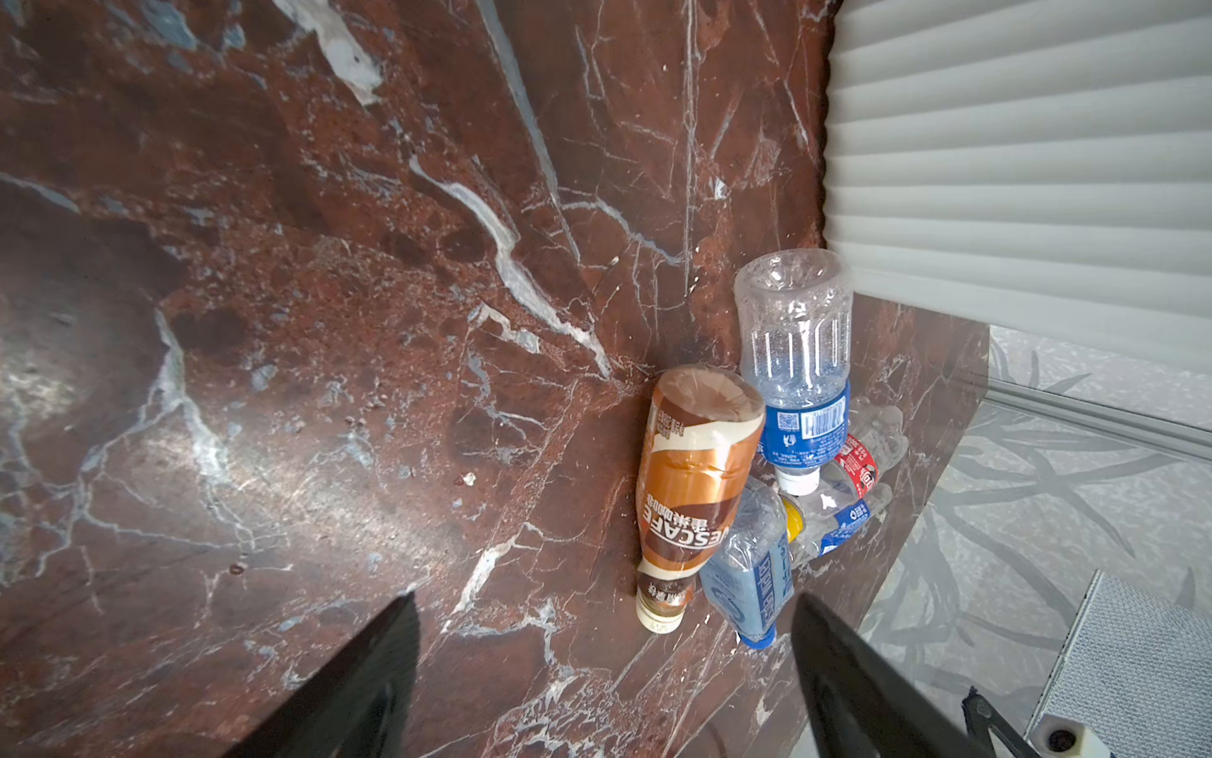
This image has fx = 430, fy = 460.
If both were the same real size, which would look smaller in the photo: the brown bottle near x=709, y=412 or the white cap near x=797, y=482?
Answer: the white cap
Suppose a depth sensor's output is colored so far things are bright and near things are dark. Which of the brown bottle near x=709, y=412 or the white cap near x=797, y=482 shows up darker?
Answer: the brown bottle
